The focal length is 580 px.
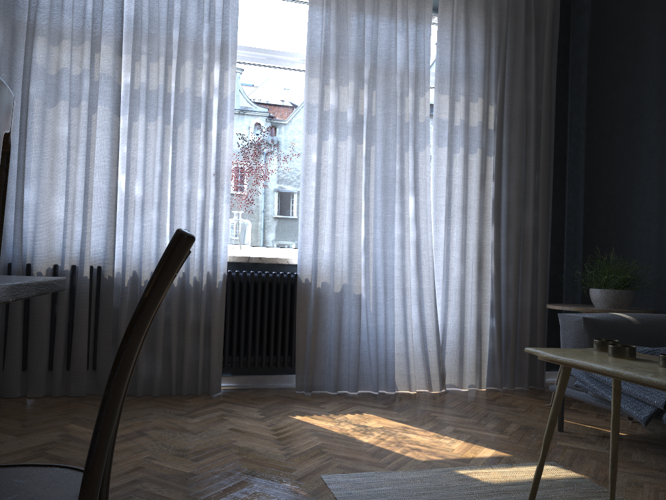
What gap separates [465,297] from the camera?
3861mm

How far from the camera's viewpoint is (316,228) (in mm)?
3592

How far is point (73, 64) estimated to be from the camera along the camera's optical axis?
327 cm

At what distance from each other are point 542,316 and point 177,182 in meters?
2.60

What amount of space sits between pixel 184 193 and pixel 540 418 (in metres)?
2.39

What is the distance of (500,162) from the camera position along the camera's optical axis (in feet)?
12.9

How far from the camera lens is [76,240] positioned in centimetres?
331

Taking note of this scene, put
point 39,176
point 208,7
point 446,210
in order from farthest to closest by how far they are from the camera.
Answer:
point 446,210, point 208,7, point 39,176

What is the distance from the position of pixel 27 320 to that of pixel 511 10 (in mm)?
3697

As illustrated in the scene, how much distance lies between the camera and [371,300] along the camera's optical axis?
3.66 m

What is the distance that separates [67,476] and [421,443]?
190 centimetres

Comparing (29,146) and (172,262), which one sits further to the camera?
(29,146)

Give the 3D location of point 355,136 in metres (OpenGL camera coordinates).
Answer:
(0.14, 0.78, -3.68)

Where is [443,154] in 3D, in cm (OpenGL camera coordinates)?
(74, 70, -386)

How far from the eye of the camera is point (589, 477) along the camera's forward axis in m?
2.23

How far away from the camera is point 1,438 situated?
8.04ft

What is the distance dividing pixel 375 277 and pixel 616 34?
2328mm

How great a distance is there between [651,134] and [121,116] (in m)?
3.20

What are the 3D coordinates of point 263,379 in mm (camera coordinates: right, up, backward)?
(-448, -769, -3697)

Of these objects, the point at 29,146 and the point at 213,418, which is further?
the point at 29,146

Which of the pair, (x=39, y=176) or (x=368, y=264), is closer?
(x=39, y=176)

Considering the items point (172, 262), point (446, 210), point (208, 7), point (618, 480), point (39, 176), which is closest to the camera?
point (172, 262)

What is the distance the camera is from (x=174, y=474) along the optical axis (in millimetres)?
2104
